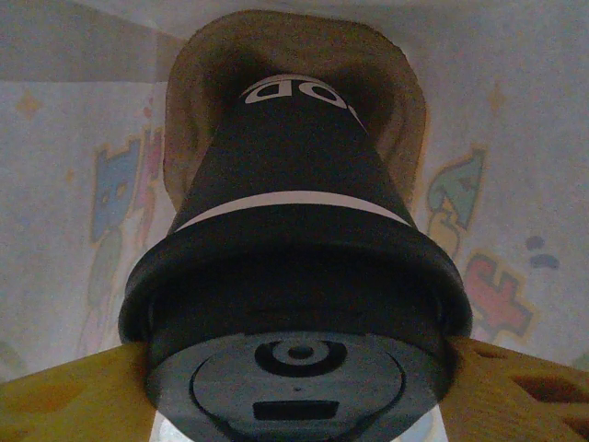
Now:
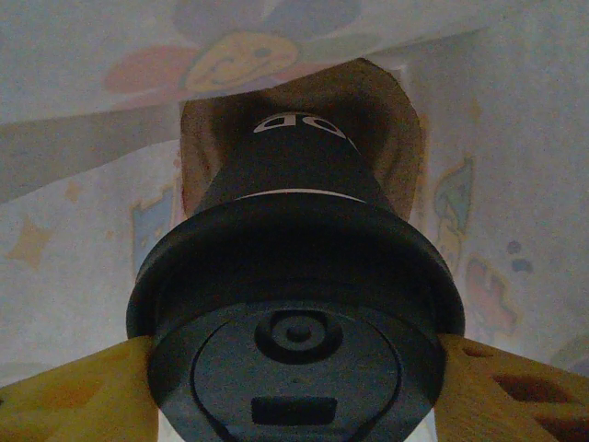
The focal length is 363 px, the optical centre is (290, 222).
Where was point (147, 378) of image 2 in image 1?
on the gripper
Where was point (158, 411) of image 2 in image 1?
on the gripper
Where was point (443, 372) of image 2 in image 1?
on the gripper
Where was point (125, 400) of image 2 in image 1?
on the gripper
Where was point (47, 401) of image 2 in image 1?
on the gripper
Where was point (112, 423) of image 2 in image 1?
on the gripper
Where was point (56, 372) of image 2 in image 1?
on the gripper
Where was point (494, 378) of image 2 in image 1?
on the gripper
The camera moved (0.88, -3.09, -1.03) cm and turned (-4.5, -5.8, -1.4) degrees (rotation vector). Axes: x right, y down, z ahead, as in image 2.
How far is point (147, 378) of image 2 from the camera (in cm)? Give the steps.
Match in image 1: it moves with the camera, so can't triangulate
Estimated depth ≈ 8.1 cm
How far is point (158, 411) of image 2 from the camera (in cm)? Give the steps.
Match in image 1: it moves with the camera, so can't triangulate
Estimated depth ≈ 8.8 cm
